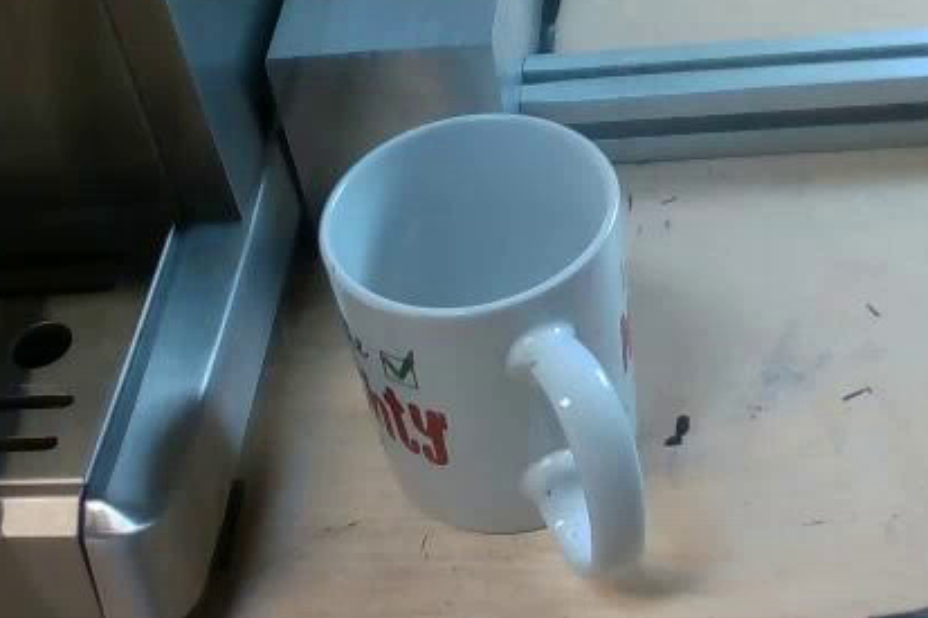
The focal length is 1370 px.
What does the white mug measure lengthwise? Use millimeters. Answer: Around 119 millimeters
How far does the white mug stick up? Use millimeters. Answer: Around 93 millimeters
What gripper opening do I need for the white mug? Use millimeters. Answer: Around 76 millimeters
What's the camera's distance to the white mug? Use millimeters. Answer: Around 424 millimeters
